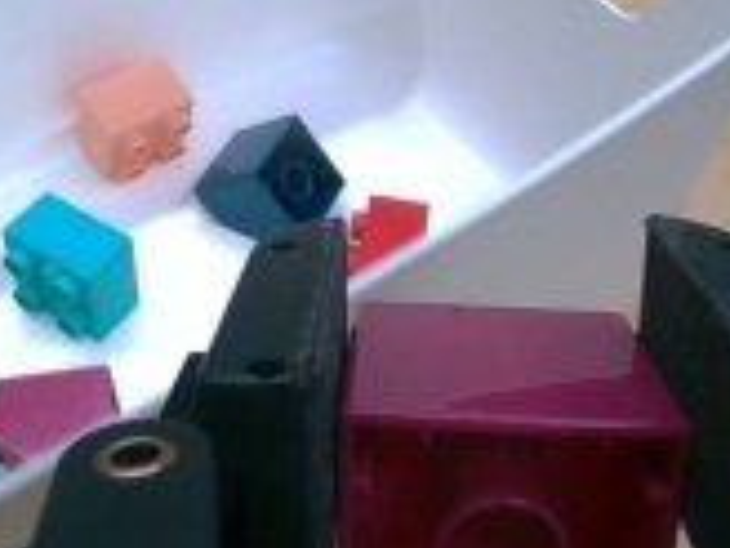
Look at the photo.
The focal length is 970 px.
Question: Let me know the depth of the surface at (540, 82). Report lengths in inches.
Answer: roughly 12.6 inches

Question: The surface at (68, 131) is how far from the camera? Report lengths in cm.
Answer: roughly 32.8 centimeters

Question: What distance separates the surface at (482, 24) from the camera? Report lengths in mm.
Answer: roughly 330 millimeters

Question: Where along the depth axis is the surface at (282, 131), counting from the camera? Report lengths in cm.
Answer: roughly 30.9 centimeters

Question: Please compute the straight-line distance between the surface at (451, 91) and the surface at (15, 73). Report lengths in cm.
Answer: roughly 15.2 centimeters

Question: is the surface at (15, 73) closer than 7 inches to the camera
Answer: no

